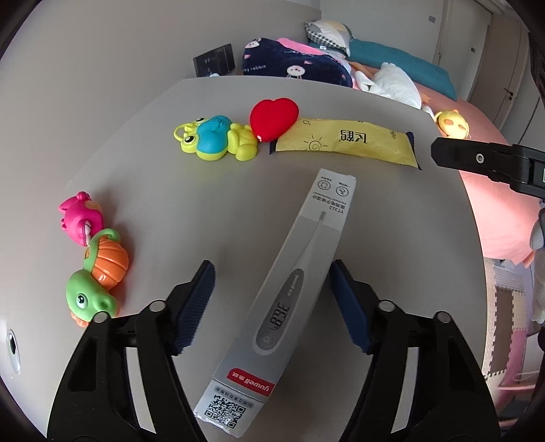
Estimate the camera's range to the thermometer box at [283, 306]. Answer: The depth is 8.9 centimeters.
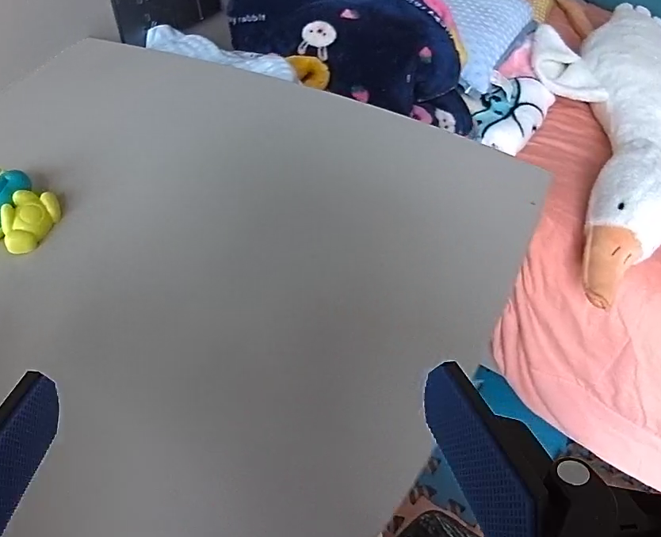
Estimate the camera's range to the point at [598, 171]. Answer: The depth is 71.6 centimeters.
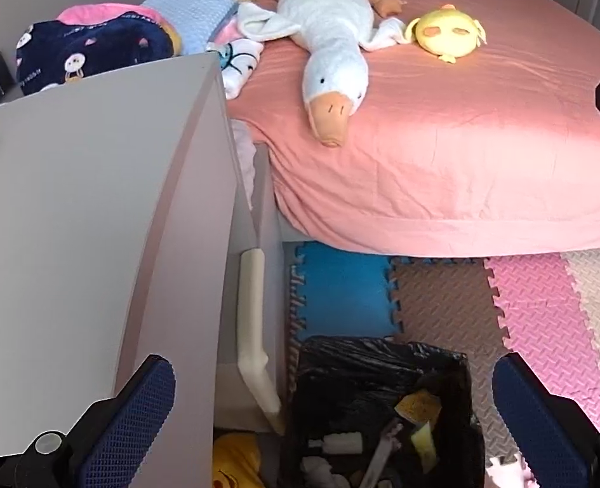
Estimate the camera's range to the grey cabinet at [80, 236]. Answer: The depth is 21.6 centimeters.
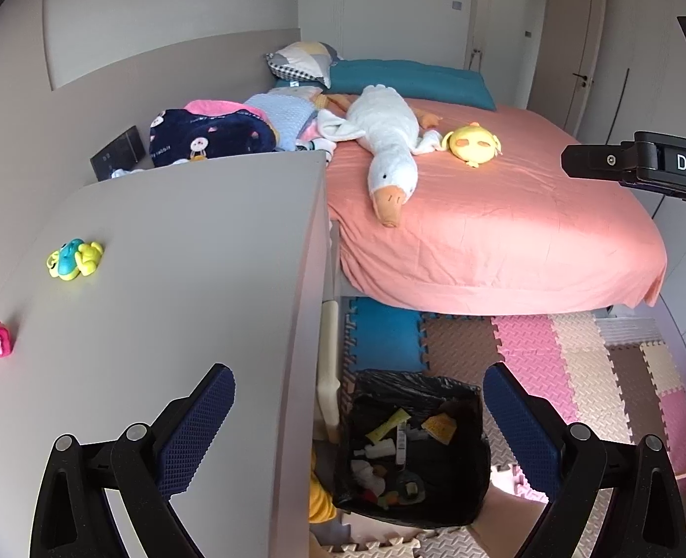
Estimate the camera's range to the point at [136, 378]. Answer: The depth is 17.1 centimeters.
